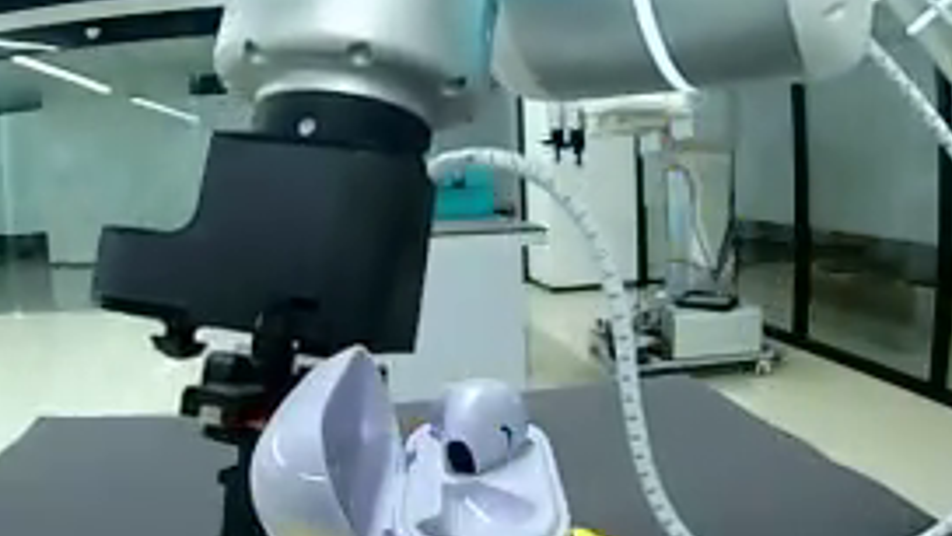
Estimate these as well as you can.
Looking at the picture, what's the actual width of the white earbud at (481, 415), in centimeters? It's about 1.4 centimeters across.
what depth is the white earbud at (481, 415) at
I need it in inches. Roughly 4.4 inches.
